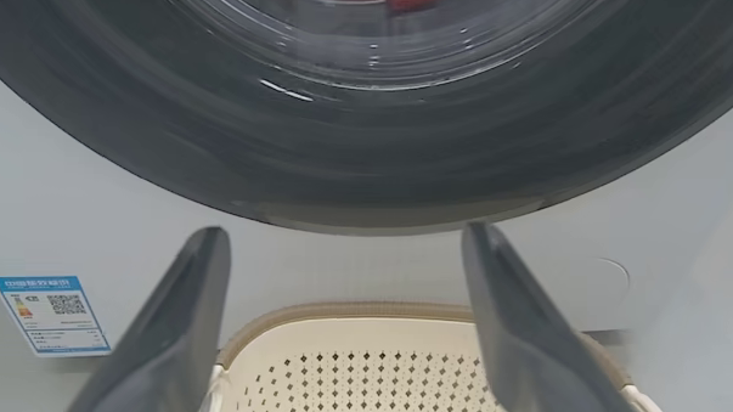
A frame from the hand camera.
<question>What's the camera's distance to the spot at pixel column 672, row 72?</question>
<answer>Its depth is about 0.318 m.</answer>
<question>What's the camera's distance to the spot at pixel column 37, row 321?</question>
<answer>Its depth is about 0.467 m.</answer>
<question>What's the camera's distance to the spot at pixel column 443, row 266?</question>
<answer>Its depth is about 0.466 m.</answer>
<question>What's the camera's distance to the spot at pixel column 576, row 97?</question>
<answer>Its depth is about 0.330 m.</answer>
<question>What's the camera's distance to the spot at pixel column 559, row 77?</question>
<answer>Its depth is about 0.327 m.</answer>
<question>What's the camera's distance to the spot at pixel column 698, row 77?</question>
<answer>Its depth is about 0.318 m.</answer>
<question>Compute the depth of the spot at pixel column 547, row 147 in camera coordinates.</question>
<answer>Depth: 0.345 m.</answer>
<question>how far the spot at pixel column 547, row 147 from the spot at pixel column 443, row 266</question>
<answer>Around 0.153 m, point to point.</answer>
